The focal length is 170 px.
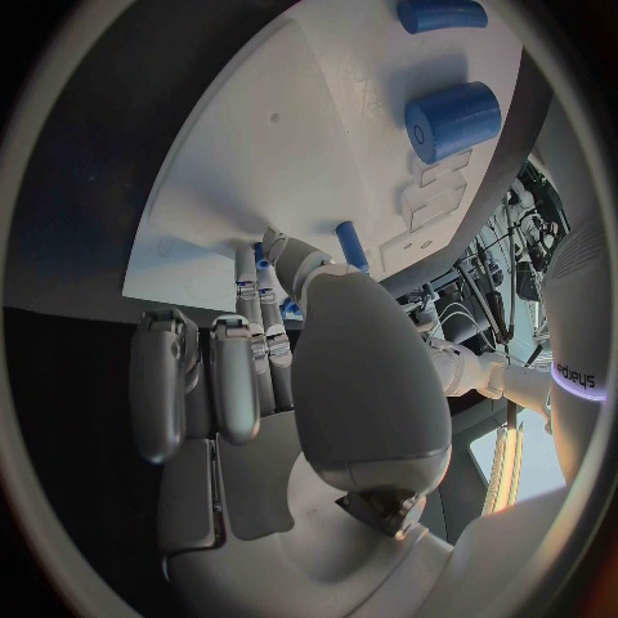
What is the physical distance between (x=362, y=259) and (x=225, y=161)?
109 mm

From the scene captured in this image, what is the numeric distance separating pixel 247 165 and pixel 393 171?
111 millimetres

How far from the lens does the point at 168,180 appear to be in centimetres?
6.7

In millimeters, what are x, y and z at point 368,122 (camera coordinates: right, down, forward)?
(38, -88, 78)

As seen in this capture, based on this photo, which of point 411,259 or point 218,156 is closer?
point 218,156

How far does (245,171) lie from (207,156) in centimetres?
2.3

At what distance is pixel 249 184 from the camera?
9.2 centimetres

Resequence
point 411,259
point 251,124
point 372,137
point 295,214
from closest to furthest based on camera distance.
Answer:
point 251,124
point 372,137
point 295,214
point 411,259

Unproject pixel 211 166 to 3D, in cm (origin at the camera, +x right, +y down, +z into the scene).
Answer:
(-4.9, -6.0, 7.3)

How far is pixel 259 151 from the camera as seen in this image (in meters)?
0.08

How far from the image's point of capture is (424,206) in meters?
0.13

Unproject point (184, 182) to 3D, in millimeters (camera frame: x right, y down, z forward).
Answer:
(-65, -55, 72)

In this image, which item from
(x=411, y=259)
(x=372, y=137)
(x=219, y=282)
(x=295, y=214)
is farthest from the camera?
(x=411, y=259)

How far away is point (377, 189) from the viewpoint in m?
0.13

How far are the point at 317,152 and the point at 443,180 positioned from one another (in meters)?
0.12

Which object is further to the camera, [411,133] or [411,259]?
[411,259]

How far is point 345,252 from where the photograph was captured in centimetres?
14.0

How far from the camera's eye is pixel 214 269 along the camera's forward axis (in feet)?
0.55

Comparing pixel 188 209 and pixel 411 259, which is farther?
pixel 411 259

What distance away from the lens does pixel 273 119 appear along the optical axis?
2.59 inches

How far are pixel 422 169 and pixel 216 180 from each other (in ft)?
0.49

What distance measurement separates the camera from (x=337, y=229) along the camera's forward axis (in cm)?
14.6
